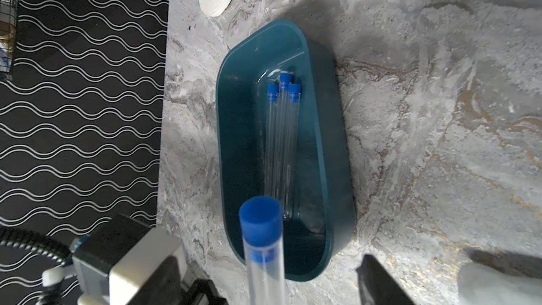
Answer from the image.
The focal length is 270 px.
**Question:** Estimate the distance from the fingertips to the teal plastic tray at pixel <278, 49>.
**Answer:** It measures 28.1 cm.

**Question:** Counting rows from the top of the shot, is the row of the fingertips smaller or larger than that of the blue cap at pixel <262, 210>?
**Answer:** The row number is larger for the fingertips.

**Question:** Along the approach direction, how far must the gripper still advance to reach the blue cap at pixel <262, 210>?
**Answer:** 1.1 cm or so.

